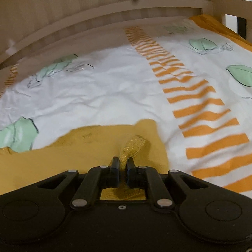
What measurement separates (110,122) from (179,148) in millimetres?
106

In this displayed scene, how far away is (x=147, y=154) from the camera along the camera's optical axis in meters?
0.140

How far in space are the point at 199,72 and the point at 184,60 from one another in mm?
72

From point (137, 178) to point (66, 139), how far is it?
14.6 cm

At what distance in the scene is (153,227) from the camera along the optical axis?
42 mm

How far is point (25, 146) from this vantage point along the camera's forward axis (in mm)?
226

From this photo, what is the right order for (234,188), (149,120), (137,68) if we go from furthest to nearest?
(137,68) → (149,120) → (234,188)

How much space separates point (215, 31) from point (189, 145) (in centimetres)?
64.5

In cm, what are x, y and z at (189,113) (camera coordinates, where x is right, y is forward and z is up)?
(9.2, 19.4, 1.8)

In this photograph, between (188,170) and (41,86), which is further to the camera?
(41,86)

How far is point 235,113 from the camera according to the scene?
16.7 cm

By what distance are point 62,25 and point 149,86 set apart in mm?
799

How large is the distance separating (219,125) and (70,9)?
3.165 ft

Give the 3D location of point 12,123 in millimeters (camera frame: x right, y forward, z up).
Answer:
(-286, 283, 6)

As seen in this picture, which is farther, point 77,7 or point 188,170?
point 77,7

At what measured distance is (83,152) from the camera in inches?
7.10

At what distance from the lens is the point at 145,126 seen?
0.180m

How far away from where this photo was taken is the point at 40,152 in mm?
198

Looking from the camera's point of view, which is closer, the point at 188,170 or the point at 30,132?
the point at 188,170

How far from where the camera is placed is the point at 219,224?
3.6cm

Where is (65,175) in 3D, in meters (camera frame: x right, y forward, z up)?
(-0.038, 0.081, -0.031)

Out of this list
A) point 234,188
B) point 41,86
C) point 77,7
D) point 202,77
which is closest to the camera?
point 234,188

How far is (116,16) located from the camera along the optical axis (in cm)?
68.0
